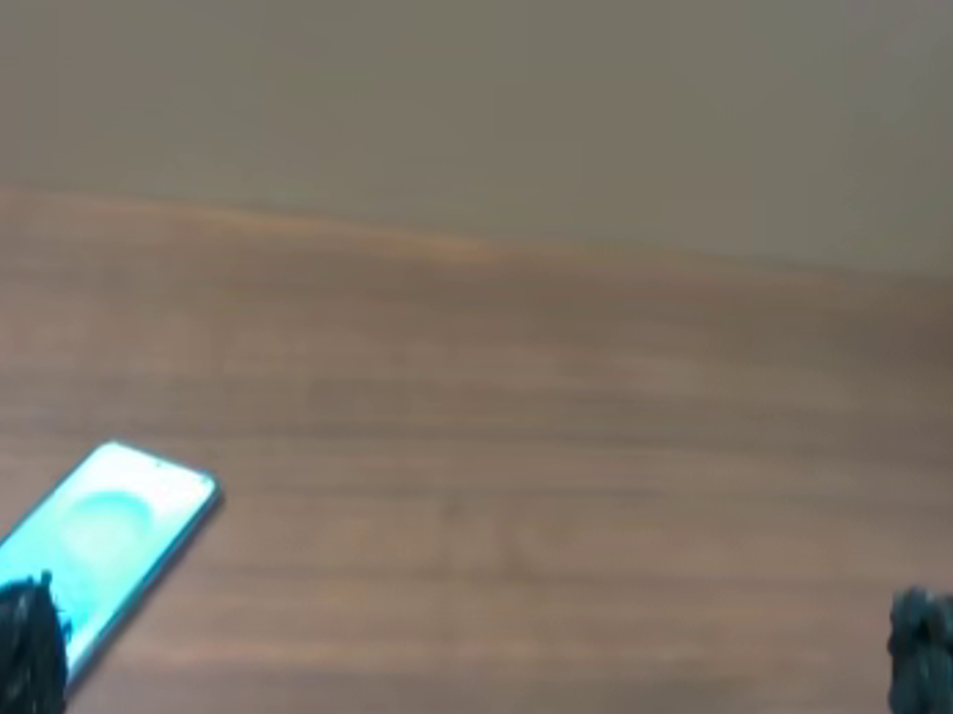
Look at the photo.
What's the remaining forward stroke to the phone in centimeters? Format: JSON
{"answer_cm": 27.0}
Relative to where the hand is now, is the phone left or right? Format: JSON
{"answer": "left"}
